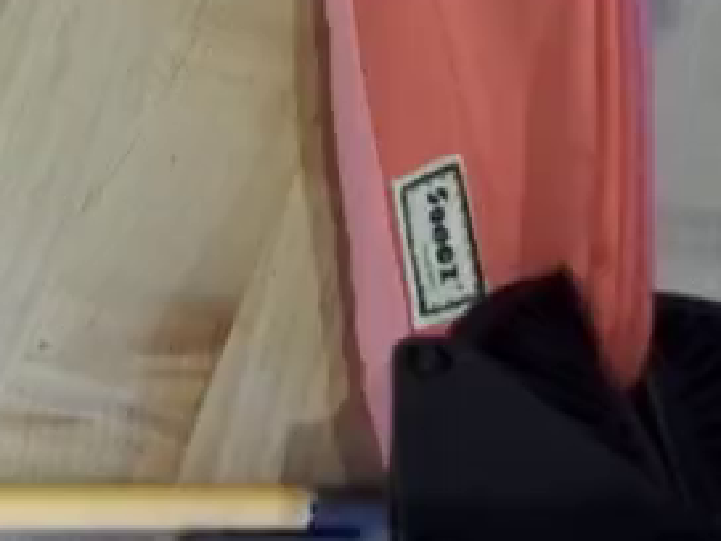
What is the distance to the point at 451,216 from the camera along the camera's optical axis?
215 millimetres

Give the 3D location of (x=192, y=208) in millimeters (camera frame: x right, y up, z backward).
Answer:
(-45, 17, -261)

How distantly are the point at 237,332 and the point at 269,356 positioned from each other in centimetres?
1.0

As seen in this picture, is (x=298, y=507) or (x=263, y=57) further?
(x=263, y=57)

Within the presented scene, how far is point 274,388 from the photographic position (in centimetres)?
24.9

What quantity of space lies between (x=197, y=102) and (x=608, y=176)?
130 mm

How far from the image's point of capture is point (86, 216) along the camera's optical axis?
255 mm

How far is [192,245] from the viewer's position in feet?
0.844

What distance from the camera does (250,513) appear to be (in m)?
0.231

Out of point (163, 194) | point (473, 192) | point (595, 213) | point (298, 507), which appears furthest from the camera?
point (163, 194)

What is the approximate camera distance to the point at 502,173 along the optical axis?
8.16 inches

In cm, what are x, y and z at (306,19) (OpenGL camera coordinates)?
(-1.6, 7.5, -28.8)

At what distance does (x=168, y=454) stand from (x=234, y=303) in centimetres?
4.2

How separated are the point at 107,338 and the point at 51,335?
0.53 inches

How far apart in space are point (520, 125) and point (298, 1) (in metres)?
0.112

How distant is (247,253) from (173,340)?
0.031m

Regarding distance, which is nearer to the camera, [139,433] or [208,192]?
[139,433]

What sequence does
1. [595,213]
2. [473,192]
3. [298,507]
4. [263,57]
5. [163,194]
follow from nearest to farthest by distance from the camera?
[595,213] → [473,192] → [298,507] → [163,194] → [263,57]

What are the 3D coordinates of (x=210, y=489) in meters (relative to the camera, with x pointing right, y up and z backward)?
(-0.036, -0.052, -0.233)

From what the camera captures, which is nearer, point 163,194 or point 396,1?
point 396,1

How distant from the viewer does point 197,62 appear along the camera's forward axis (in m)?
0.276

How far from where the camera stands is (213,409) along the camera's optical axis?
0.801 ft

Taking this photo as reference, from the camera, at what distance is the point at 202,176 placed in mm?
265
